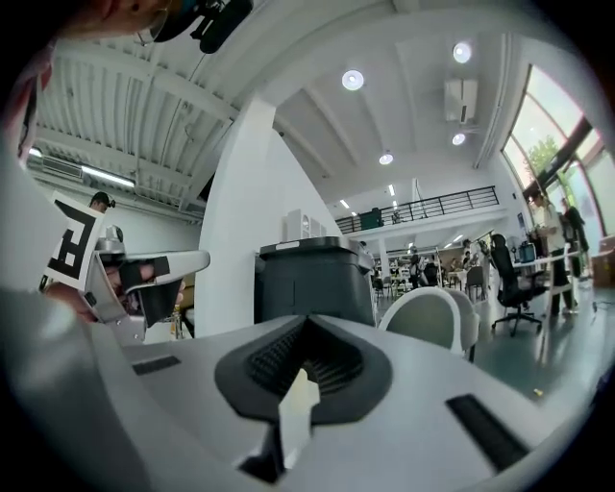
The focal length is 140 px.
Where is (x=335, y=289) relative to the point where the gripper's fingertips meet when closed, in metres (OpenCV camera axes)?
(0.117, 0.127, 0.434)

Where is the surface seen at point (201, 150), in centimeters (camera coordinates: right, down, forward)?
(-150.0, -131.8, 156.4)

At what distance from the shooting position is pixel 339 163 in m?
5.474

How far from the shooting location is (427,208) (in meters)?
4.157

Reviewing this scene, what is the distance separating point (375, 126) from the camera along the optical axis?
11.884 feet

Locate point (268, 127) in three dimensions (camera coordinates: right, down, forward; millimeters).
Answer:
(-294, -883, 907)

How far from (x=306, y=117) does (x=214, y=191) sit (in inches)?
184.23

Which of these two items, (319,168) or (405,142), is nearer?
(405,142)

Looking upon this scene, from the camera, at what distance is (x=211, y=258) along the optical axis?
0.528 m

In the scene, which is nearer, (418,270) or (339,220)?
(418,270)

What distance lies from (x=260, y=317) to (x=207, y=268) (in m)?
0.383

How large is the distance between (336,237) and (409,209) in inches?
215.46

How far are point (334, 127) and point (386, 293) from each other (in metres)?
5.926

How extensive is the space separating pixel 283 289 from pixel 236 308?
232 millimetres

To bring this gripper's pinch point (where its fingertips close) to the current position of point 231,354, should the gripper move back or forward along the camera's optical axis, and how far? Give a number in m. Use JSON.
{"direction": "back", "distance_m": 0.055}

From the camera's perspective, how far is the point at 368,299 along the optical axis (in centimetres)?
59.7

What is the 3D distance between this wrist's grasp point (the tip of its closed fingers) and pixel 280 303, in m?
0.593

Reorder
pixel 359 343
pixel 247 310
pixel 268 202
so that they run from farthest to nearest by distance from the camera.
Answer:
pixel 268 202 > pixel 247 310 > pixel 359 343

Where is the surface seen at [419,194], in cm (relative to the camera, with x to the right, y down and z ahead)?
(400.2, -174.8, 427.1)

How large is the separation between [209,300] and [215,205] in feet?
1.350

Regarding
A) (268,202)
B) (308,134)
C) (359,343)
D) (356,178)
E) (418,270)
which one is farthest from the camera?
(356,178)

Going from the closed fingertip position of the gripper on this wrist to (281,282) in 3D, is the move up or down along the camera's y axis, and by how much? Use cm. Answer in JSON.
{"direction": "down", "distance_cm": 13.3}

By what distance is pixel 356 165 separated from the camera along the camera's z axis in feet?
17.499

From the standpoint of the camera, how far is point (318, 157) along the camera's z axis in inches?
199.39

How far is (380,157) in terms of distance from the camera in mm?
4703

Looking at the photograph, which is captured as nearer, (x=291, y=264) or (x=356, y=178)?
(x=291, y=264)

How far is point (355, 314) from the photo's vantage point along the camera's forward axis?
0.513 m
